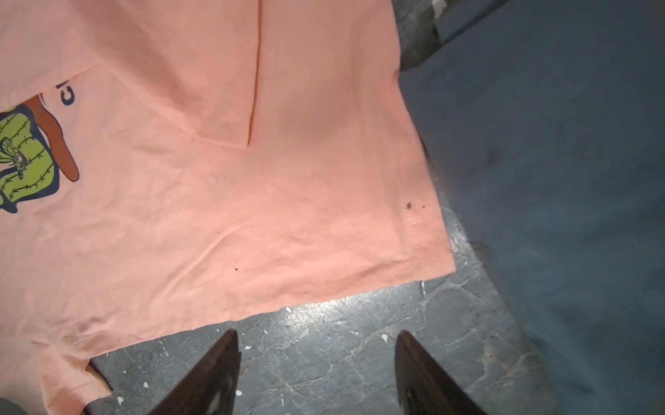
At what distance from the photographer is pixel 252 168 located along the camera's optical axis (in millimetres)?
168

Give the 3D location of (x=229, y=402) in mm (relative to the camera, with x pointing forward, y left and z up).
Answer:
(81, 31, -64)

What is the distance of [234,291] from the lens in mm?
197

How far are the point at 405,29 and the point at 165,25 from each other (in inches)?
6.09

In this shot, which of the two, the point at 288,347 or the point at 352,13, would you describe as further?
the point at 288,347

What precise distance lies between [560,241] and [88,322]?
0.40 metres

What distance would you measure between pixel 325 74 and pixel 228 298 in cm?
18.1

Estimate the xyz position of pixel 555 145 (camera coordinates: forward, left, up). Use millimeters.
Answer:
(109, -111, 27)

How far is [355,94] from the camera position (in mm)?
144

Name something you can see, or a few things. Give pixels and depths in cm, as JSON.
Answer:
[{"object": "slate blue-grey t-shirt", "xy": [557, 143], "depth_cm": 10.9}]

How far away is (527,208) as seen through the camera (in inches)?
4.69

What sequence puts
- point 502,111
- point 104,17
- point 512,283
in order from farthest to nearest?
point 104,17 > point 512,283 > point 502,111

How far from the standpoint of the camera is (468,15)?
0.357 ft

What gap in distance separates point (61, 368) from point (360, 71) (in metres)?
0.44

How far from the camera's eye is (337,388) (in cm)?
20.2

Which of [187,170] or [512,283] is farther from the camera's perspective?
[187,170]

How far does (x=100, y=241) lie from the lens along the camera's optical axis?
0.699ft

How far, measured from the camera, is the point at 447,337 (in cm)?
17.0
